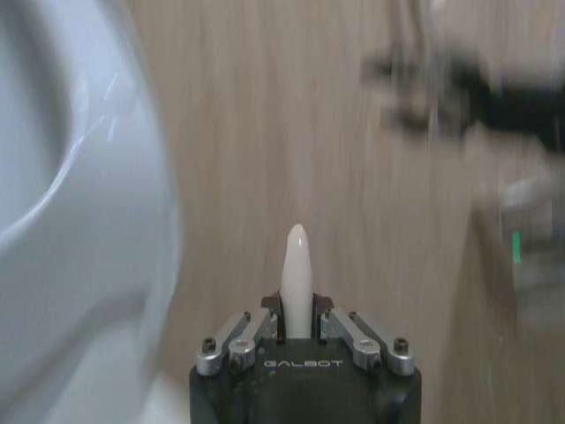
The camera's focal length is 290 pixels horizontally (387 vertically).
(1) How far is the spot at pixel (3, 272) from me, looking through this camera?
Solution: About 18.1 cm from the camera.
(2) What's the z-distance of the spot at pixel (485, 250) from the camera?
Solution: 45.1 cm.
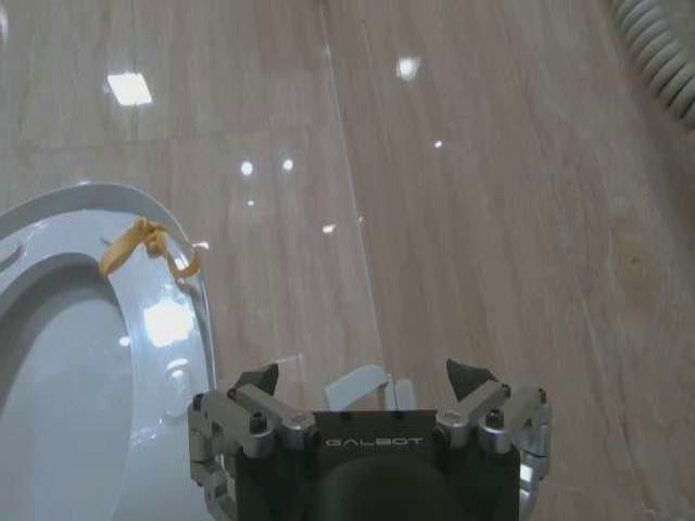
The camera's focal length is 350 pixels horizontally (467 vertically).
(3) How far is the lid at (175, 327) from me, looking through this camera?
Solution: About 40.1 cm from the camera.
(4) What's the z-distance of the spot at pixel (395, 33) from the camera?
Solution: 54.7 cm.
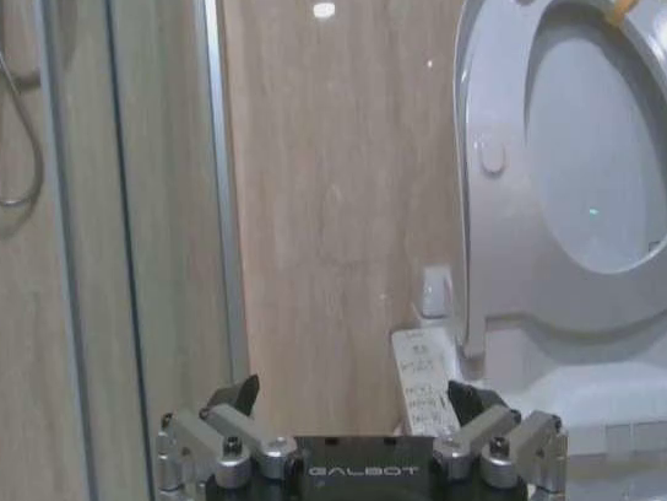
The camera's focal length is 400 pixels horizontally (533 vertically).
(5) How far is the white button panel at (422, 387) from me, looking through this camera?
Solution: About 51.2 cm from the camera.
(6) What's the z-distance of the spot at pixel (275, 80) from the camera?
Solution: 86.8 cm.
